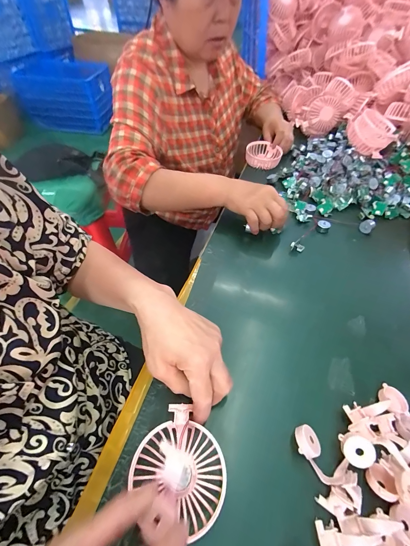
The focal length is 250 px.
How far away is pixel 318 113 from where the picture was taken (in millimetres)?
684

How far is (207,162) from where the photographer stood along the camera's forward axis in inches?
28.81

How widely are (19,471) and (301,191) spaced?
0.627 m

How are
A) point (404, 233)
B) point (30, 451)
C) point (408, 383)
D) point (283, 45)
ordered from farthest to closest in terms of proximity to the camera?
point (283, 45), point (404, 233), point (408, 383), point (30, 451)

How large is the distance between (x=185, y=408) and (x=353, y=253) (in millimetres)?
396

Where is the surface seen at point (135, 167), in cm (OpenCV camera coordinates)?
(-13.5, -20.4, 48.6)

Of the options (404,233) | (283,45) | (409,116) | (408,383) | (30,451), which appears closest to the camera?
(30,451)

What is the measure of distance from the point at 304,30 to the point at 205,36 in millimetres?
523

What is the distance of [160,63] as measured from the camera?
0.549 metres

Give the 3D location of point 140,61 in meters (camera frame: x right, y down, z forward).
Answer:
(-0.131, -0.434, 0.515)

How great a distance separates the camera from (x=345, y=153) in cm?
59.5

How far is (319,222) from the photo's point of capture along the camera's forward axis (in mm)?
486

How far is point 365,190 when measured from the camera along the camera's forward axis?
0.524 metres

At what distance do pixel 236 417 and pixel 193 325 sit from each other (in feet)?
0.433

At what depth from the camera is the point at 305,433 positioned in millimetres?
263

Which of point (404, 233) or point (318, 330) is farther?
point (404, 233)

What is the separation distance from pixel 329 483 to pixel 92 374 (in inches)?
12.31

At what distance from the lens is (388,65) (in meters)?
0.695

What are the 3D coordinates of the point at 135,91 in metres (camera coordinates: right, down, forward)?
(-0.144, -0.374, 0.517)

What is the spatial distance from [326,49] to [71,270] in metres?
0.951

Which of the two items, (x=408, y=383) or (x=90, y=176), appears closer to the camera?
(x=408, y=383)

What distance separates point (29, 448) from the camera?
10.00 inches
